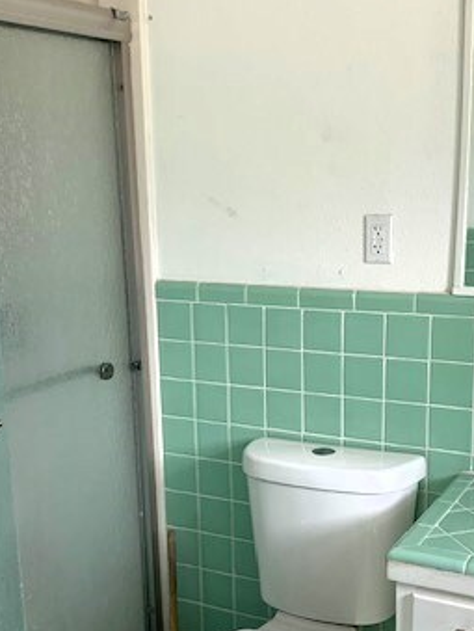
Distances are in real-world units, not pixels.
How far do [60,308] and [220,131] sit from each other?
1.84 feet

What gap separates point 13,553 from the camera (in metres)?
1.95

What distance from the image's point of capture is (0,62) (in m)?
1.89

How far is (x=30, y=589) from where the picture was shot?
2002 millimetres

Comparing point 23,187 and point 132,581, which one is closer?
point 23,187

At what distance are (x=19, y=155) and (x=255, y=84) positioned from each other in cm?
56

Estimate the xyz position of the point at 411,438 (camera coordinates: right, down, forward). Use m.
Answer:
(0.40, 0.28, 2.00)

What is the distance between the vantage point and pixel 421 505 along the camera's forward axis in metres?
2.01

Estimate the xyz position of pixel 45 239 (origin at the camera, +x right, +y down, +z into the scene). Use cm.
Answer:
(-43, -17, 202)

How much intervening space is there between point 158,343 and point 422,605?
3.31 ft

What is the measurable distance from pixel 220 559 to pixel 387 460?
1.95ft

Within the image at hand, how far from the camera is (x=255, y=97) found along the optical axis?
6.85 feet

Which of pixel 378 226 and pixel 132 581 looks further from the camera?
pixel 132 581

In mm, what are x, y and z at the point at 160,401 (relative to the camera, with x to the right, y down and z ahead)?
(-199, 225, 2322)

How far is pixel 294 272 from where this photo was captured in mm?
2101

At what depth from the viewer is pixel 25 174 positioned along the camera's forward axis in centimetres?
196

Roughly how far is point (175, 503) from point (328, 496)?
1.90 feet

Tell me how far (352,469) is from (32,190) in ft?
3.04

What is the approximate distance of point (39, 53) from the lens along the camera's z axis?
1.99m

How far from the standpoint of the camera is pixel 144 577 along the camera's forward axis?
94.2 inches
